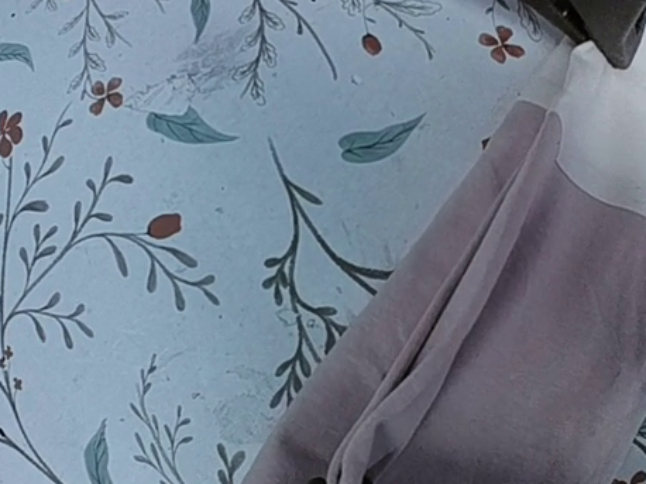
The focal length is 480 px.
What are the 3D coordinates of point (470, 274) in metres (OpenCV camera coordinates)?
(0.040, 0.009, 0.125)

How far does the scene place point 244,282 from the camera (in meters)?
0.134

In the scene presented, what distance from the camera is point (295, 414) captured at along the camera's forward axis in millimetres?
124

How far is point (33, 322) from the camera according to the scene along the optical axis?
0.454 feet

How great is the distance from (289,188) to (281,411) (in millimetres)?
63

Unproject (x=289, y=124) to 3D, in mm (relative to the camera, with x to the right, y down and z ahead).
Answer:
(-10, -35, 140)

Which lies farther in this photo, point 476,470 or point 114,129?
point 114,129

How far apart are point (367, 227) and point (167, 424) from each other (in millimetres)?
81

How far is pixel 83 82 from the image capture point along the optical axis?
152 mm

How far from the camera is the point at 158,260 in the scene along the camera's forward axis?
0.451ft

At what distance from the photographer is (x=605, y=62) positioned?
132 millimetres

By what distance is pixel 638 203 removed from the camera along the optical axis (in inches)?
4.86

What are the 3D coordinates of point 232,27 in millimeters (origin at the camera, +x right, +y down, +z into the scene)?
(-31, -72, 149)

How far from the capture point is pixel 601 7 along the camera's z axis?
7.7 cm

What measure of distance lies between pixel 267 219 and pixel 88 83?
0.086 m

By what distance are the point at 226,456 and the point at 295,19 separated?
137mm

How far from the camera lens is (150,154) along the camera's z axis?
0.144 m

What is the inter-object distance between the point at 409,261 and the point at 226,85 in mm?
79

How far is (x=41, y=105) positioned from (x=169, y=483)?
0.138 m

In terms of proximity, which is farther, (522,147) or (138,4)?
(138,4)
